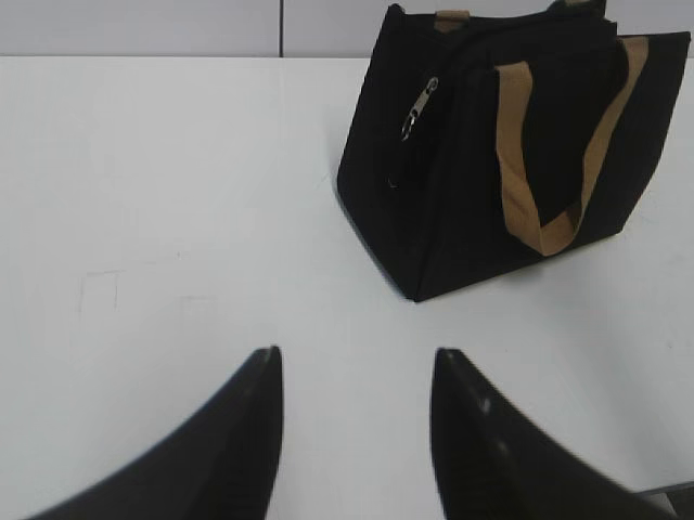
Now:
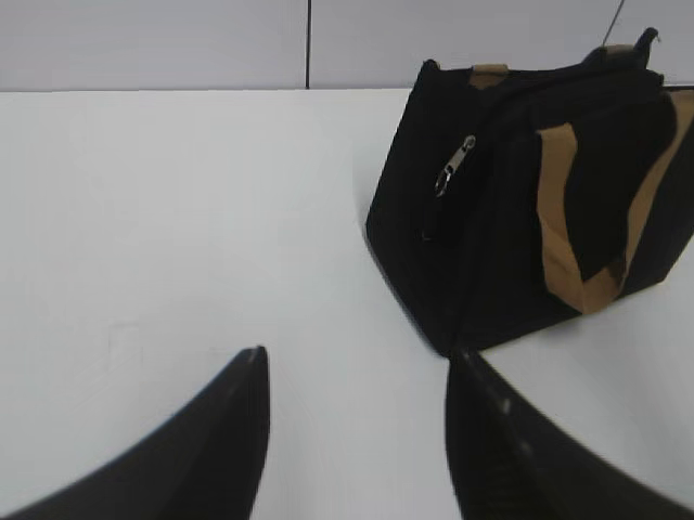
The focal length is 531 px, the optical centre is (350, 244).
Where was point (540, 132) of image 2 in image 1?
[498, 68]
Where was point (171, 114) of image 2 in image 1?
[144, 77]
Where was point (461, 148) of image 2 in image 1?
[425, 91]
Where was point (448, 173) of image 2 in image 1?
[413, 117]
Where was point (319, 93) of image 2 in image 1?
[292, 62]
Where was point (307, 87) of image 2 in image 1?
[281, 55]
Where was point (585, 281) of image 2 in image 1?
[543, 225]
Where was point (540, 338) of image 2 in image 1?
[502, 282]
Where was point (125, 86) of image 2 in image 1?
[96, 49]
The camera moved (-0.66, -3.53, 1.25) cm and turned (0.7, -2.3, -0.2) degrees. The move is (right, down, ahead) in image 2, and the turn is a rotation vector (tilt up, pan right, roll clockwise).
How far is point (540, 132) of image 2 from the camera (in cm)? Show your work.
Same point in image 1: (498, 68)
Lens distortion: small
Without the rotation = (498, 68) rotated by (-0.7, 2.3, 0.2) degrees = (521, 74)
Disparity in y = 74 - 132 = -58 px
Pixels from centre = 74 - 244 = -170 px
Depth = (focal length * move down - pixels from centre * move ahead) / disparity = (531 * (-3.53) - (-170) * 1.25) / (-58) = (-1874.43 - (-212.5)) / (-58) = -1661.93 / (-58) = 28.7 cm
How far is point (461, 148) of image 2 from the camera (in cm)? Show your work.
Same point in image 1: (425, 91)
Lens distortion: small
Without the rotation = (425, 91) rotated by (-0.7, 2.3, 0.2) degrees = (447, 97)
Disparity in y = 97 - 148 = -51 px
Pixels from centre = 97 - 244 = -147 px
Depth = (focal length * move down - pixels from centre * move ahead) / disparity = (531 * (-3.53) - (-147) * 1.25) / (-51) = (-1874.43 - (-183.75)) / (-51) = -1690.68 / (-51) = 33.2 cm
